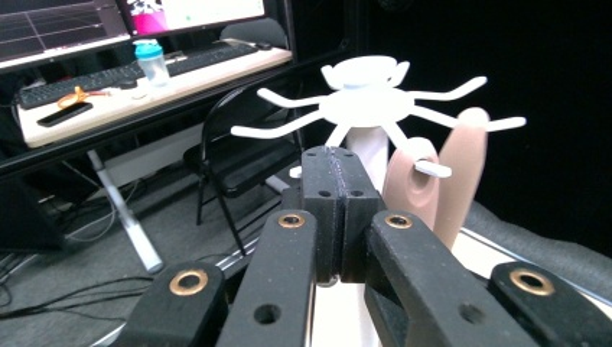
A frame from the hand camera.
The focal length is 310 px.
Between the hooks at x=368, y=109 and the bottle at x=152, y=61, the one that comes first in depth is the hooks.
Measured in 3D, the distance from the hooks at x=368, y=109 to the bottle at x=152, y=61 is 1.23 metres.
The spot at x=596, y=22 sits 0.87 metres from the camera.
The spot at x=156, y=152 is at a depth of 1.60 metres.
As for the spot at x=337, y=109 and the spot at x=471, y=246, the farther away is the spot at x=471, y=246.
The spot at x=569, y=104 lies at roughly 1.00 metres from the camera.
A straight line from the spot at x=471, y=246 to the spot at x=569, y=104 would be 0.77 metres long.
